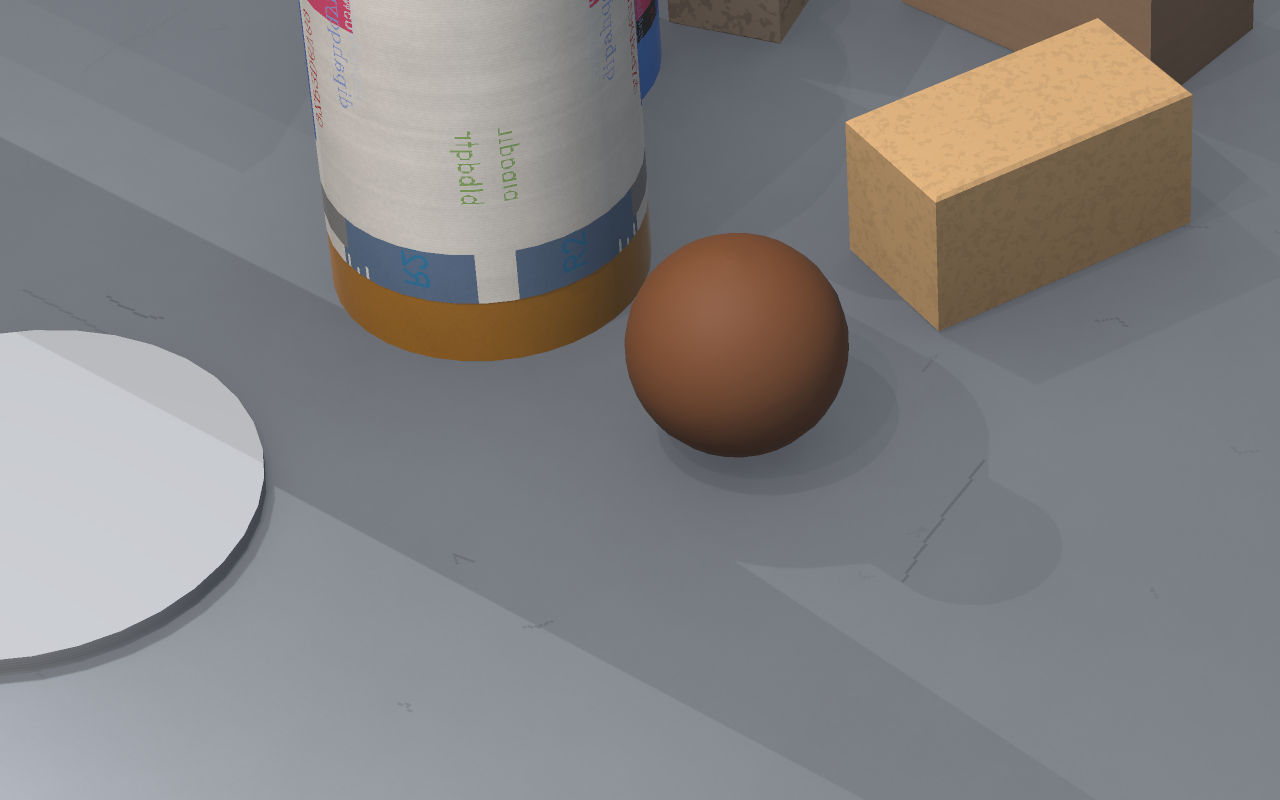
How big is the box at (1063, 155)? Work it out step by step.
Physical span ≈ 7.6 cm
Endpoints: (850, 243), (1192, 103)
Span in the image = √((1192 - 850)² + (243 - 103)²) = 370 px
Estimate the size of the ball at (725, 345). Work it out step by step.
Physical span ≈ 4.3 cm
Endpoints: (624, 345), (848, 345)
Span in the image = 848 - 624 = 224 px
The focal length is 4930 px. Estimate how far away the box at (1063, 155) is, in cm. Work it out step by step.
Depth = focal length × physical span / span in the image = 4930 × 7.6 / 370 = 101.3 cm
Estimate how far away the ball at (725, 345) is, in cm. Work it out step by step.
Depth = focal length × physical span / span in the image = 4930 × 4.3 / 224 = 94.6 cm
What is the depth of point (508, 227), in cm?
98.0
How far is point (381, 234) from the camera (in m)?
0.988
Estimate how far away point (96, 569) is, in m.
0.952
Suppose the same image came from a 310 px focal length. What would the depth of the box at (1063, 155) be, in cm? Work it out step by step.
Depth = focal length × physical span / span in the image = 310 × 7.6 / 370 = 6.4 cm
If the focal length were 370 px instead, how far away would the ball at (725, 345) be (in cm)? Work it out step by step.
Depth = focal length × physical span / span in the image = 370 × 4.3 / 224 = 7.1 cm
